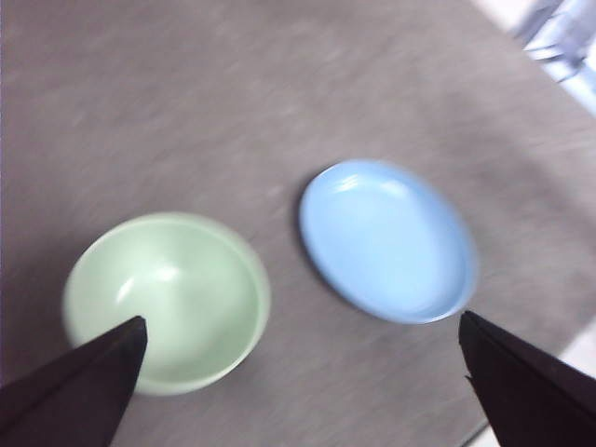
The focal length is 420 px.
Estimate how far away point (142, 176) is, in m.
0.418
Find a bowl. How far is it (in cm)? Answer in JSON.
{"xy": [168, 300], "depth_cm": 35.3}
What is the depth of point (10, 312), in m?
0.317
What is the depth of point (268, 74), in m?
0.577
